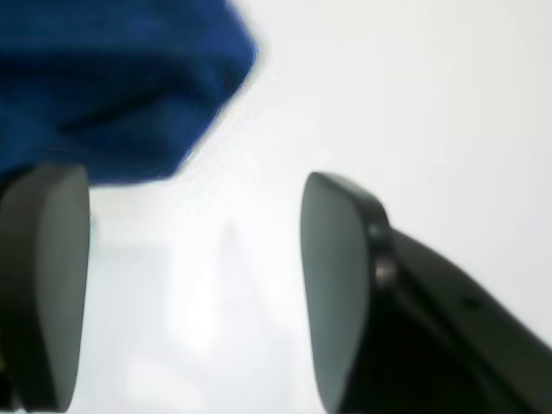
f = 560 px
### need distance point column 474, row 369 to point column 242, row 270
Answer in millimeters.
146 mm

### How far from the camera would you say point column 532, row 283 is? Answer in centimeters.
25.2 cm

